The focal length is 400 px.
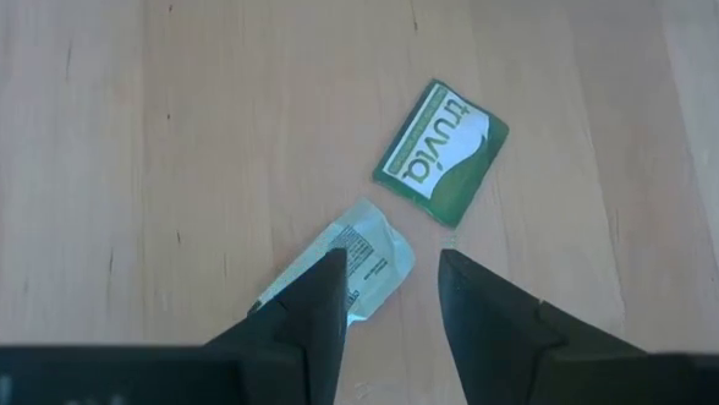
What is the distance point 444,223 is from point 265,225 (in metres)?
0.07

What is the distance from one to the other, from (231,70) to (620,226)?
0.576 ft

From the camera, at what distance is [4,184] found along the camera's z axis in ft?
0.46

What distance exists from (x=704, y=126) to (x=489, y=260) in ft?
0.41

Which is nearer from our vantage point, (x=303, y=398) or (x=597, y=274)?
(x=303, y=398)

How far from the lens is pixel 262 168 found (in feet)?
0.51

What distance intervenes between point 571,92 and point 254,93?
0.14 meters

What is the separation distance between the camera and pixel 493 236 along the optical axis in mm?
161

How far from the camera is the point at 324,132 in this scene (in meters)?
0.16

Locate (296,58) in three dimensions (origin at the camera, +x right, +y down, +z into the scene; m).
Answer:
(-0.026, -0.060, 0.164)

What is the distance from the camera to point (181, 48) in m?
0.16

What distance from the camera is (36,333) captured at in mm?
133

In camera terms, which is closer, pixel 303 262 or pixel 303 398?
pixel 303 398

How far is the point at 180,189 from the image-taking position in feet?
0.49

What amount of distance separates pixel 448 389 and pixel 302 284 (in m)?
0.10

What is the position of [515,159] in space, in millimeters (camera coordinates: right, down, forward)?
(66, -18, 169)

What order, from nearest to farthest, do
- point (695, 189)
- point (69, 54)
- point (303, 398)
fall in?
point (303, 398) < point (69, 54) < point (695, 189)

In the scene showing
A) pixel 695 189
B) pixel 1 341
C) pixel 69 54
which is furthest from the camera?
pixel 695 189

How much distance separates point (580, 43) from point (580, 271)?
0.342 ft

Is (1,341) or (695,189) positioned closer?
(1,341)

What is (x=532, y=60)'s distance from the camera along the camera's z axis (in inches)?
7.03

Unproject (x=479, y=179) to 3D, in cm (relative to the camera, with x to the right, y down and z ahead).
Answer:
(4.9, -0.9, 16.3)

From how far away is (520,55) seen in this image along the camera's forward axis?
17.8 centimetres
